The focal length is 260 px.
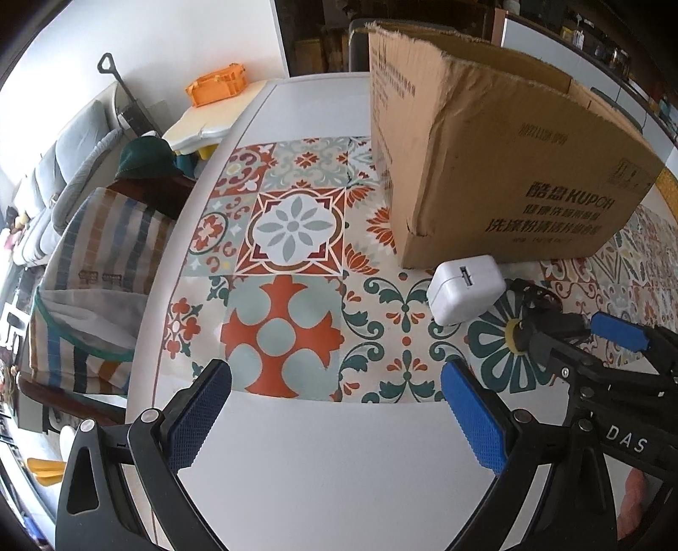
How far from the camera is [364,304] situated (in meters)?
0.189

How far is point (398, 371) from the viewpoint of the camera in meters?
0.165

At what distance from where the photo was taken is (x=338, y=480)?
0.136 m

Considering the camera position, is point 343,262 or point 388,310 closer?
point 388,310

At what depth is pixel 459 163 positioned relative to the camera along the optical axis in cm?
10.0

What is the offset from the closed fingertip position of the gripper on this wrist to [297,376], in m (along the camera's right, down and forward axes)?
(-0.026, 0.025, 0.039)

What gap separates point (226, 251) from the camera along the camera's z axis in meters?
0.222

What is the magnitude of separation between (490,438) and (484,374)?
0.370ft

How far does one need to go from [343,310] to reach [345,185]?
0.432ft

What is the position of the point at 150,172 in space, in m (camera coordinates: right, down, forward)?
(-0.254, -0.157, 0.262)

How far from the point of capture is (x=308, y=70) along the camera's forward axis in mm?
859

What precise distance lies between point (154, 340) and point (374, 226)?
8.66 inches

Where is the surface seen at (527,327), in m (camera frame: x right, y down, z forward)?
(0.133, 0.028, 0.144)

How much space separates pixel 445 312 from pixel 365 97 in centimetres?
38.6

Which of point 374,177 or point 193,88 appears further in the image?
point 193,88

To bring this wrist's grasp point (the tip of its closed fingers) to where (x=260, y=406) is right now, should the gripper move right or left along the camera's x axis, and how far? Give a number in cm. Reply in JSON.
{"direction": "left", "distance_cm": 5.2}

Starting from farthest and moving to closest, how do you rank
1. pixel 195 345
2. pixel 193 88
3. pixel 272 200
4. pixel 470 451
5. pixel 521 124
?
pixel 193 88
pixel 272 200
pixel 195 345
pixel 470 451
pixel 521 124

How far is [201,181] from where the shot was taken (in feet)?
0.890

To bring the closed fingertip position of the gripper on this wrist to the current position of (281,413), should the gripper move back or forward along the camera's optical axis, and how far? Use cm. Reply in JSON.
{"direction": "forward", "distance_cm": 2.8}

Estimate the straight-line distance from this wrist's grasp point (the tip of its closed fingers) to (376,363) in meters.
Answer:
0.050

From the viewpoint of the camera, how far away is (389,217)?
0.216 meters

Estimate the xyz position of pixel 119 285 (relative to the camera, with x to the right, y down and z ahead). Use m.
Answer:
(-0.272, -0.004, 0.243)

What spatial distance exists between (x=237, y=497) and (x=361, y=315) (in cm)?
16.5

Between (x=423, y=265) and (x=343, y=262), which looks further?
(x=343, y=262)

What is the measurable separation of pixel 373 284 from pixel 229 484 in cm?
18.7

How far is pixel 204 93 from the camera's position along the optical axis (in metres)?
0.938

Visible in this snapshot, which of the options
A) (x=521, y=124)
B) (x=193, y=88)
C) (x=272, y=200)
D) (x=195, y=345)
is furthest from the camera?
(x=193, y=88)
